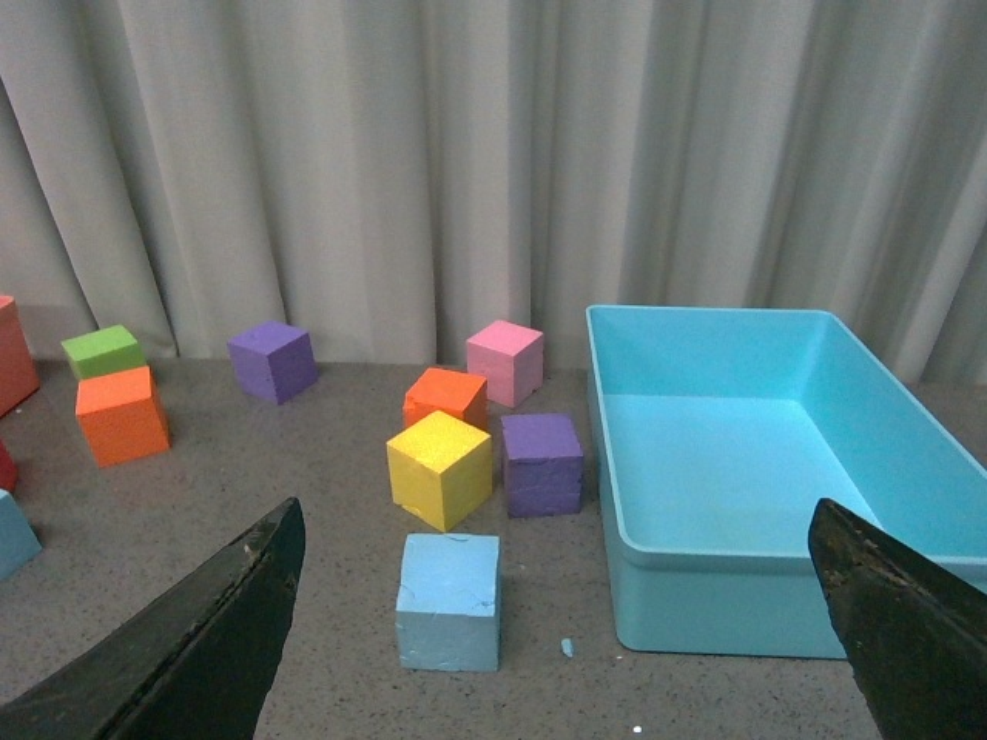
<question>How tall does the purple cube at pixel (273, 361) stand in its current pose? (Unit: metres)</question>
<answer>0.061 m</answer>
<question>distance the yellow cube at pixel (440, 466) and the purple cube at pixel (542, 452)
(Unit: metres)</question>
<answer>0.078 m</answer>
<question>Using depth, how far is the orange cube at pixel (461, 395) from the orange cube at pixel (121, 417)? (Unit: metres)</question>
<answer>0.300 m</answer>
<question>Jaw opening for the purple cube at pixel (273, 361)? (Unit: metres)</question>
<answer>0.086 m</answer>
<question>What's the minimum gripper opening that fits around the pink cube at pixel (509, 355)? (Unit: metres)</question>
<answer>0.079 m</answer>
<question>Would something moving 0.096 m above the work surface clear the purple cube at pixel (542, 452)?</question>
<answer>yep</answer>
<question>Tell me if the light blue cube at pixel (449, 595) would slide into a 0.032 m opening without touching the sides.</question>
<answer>nope</answer>
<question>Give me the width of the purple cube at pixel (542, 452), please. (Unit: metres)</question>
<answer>0.060 m</answer>
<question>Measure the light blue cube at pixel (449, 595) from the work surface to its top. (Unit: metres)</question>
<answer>0.057 m</answer>
